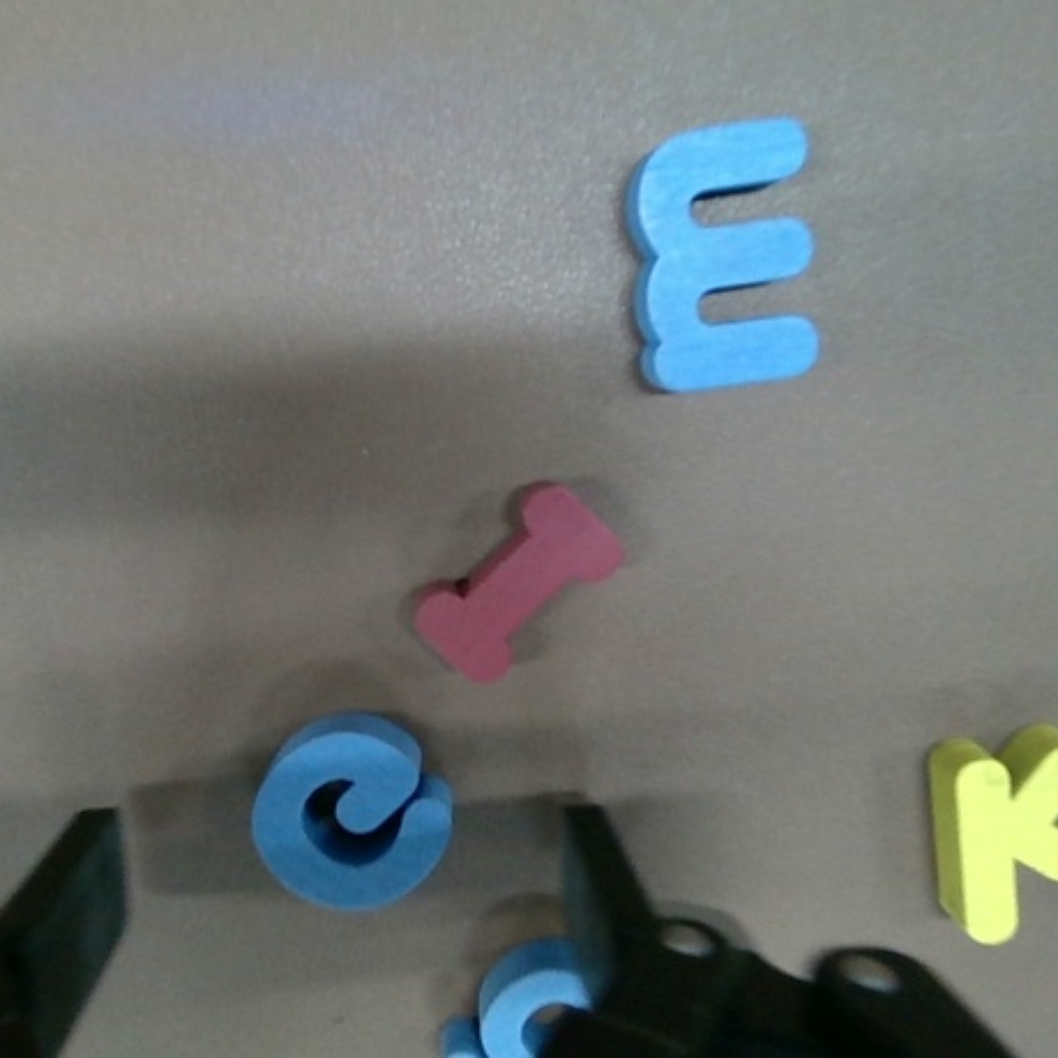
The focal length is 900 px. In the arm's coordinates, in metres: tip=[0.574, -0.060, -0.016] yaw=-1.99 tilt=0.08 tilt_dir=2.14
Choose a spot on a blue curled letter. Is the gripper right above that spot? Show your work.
Blue curled letter: pixel (353, 826)
Spot straight below the gripper: (342, 833)
Gap right in the image ≈ 0.004 m
Gap up in the image ≈ 0.011 m
Image right, in the arm's axes = (cos(yaw), sin(yaw)) = (cos(-1.99), sin(-1.99)) = (-0.407, -0.913)
Image up, in the arm's axes = (-sin(yaw), cos(yaw)) = (0.913, -0.407)
Move = gap right × image right + gap up × image up = 0.004 × (-0.407, -0.913) + 0.011 × (0.913, -0.407) = (0.008, -0.008) m
Goal = tip + move = (0.574, -0.060) + (0.008, -0.008) = (0.582, -0.068) m
Distance to move = √(0.008² + (-0.008)²) = 0.011 m
Lined up (within 0.02 m)? 0.011 < 0.02, so yes
